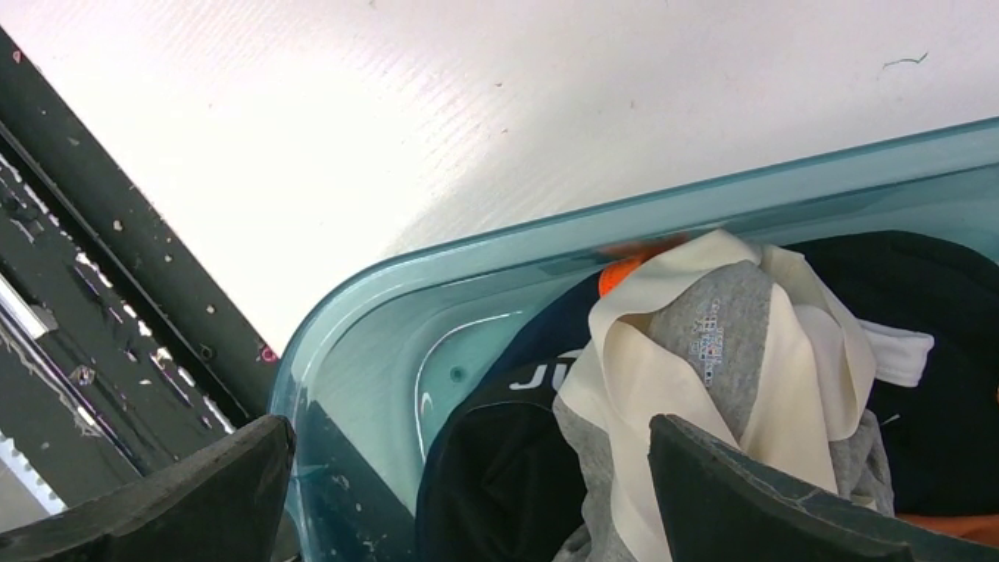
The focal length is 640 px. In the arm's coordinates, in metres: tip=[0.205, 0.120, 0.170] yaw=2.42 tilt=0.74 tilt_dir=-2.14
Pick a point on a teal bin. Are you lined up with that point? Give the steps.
Teal bin: at (989, 184)
Spot straight below the gripper: (512, 346)
Offset right in the picture: about 0.178 m
Offset up in the picture: about 0.066 m
Picture right, in the arm's axes = (cos(yaw), sin(yaw)) = (cos(2.42), sin(2.42)) = (-0.751, 0.661)
Picture up, in the arm's axes = (-sin(yaw), cos(yaw)) = (-0.661, -0.751)
Move = offset right * picture right + offset up * picture up = 0.178 * (-0.751, 0.661) + 0.066 * (-0.661, -0.751) = (-0.177, 0.068) m
Target = tip + move = (0.205, 0.120) + (-0.177, 0.068) = (0.028, 0.188) m
Length of the move = sqrt((-0.177)^2 + 0.068^2) = 0.190 m
Lined up (within 0.02 m)? 0.190 >= 0.02, so no
